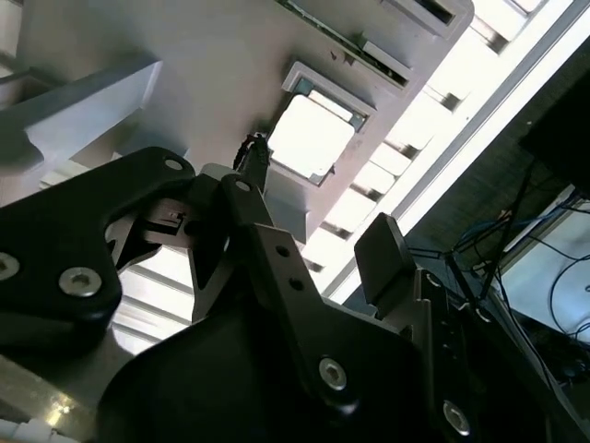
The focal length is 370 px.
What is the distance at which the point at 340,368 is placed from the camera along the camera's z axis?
0.067 meters

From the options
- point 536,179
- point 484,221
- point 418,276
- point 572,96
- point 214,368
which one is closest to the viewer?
point 214,368

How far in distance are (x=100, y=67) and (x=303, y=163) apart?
0.437 feet

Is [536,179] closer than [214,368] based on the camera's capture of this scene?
No

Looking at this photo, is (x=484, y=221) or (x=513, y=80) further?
(x=484, y=221)

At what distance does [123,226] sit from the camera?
0.295ft

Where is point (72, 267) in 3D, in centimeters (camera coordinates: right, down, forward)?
(-4.1, 0.9, 6.6)

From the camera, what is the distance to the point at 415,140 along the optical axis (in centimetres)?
24.3

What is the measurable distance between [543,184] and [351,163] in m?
1.150

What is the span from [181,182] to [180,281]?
0.228 meters

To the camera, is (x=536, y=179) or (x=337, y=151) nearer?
(x=337, y=151)

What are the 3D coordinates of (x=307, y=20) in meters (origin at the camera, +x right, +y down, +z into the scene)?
(0.007, -0.099, 0.183)

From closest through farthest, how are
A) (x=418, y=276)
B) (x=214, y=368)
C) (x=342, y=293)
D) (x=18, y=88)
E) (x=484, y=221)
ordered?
(x=214, y=368) → (x=418, y=276) → (x=18, y=88) → (x=342, y=293) → (x=484, y=221)

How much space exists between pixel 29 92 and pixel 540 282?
1436 millimetres

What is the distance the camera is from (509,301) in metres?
1.263

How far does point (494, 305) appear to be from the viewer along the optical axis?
3.535 ft

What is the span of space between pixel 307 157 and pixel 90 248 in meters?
0.168

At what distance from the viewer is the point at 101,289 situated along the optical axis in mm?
65

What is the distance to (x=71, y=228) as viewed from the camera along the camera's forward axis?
7.3cm

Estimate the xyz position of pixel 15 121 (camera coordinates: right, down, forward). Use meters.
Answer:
(-0.086, -0.030, 0.111)

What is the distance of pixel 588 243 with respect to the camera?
3.692 ft

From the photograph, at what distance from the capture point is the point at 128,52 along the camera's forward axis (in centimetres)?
21.0

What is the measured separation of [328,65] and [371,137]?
2.04 inches
